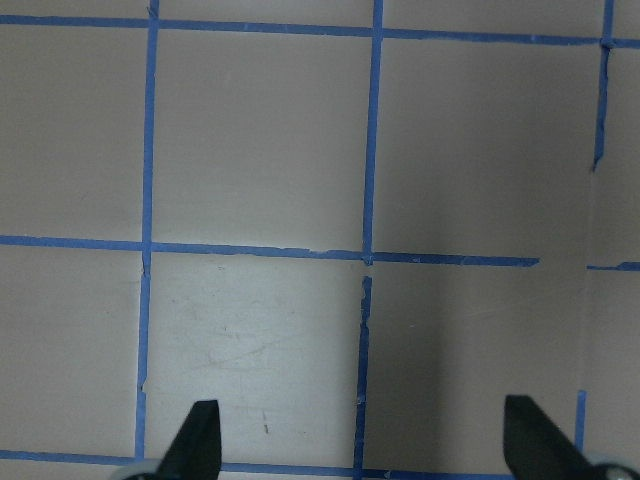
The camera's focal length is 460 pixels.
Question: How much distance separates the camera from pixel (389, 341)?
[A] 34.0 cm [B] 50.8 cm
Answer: B

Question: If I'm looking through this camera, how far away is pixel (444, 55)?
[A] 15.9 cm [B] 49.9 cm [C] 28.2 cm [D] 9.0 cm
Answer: B

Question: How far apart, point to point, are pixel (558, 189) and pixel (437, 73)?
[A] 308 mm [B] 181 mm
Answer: B

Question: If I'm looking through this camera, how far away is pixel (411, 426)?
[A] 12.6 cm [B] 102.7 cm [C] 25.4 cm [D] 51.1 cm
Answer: D

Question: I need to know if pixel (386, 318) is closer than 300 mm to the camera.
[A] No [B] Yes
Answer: A

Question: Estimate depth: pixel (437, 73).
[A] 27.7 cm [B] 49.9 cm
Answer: B

